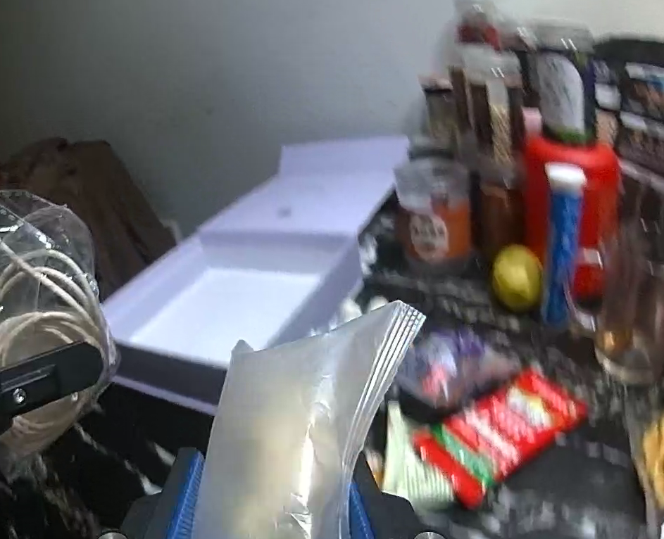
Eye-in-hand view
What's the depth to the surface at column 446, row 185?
The surface at column 446, row 185 sits about 441mm away.
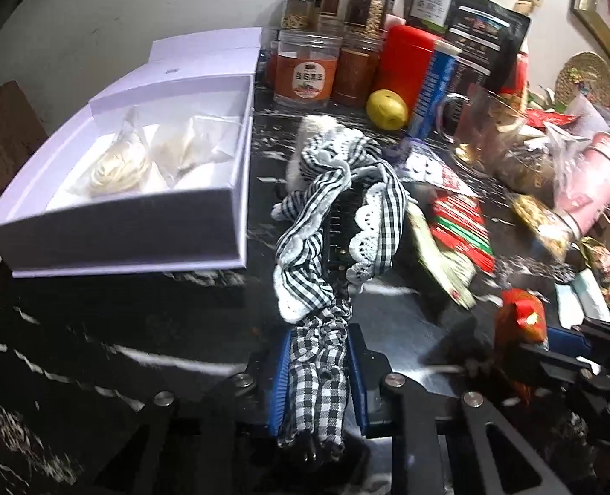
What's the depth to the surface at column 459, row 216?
The surface at column 459, row 216 sits about 181mm away.
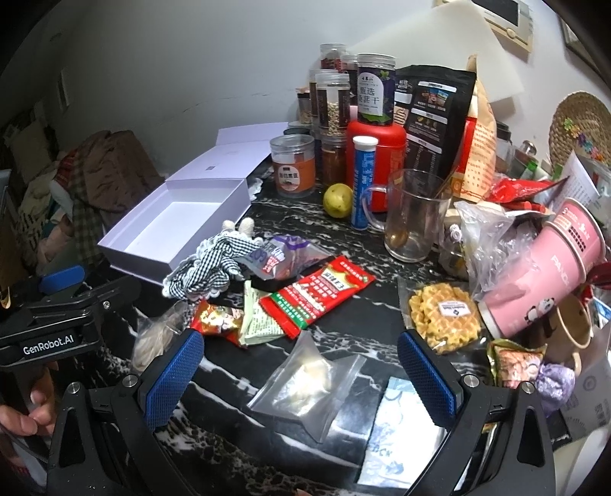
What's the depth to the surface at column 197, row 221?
The surface at column 197, row 221 sits about 416mm away.
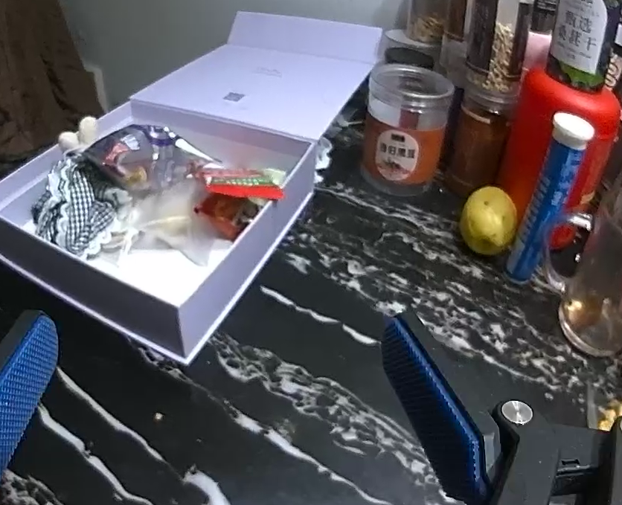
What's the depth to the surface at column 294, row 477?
The surface at column 294, row 477 sits about 244mm away.
